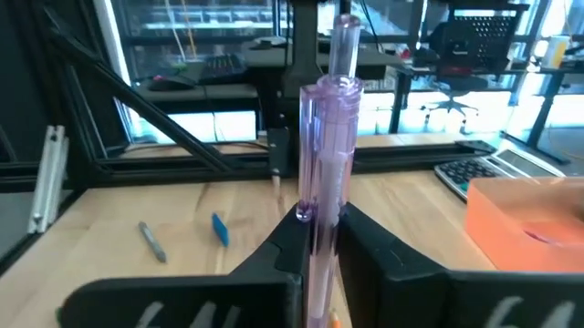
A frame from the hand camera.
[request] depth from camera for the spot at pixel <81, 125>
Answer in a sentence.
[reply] The depth is 43.8 cm.
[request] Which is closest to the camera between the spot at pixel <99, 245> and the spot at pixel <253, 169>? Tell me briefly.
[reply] Should be the spot at pixel <99, 245>.
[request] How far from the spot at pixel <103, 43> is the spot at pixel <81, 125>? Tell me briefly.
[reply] Roughly 294.1 cm.
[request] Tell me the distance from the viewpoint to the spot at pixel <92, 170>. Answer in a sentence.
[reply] It's about 46.6 cm away.
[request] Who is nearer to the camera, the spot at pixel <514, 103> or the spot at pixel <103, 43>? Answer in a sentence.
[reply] That would be the spot at pixel <103, 43>.
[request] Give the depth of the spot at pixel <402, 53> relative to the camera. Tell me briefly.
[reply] Estimated at 235.4 cm.
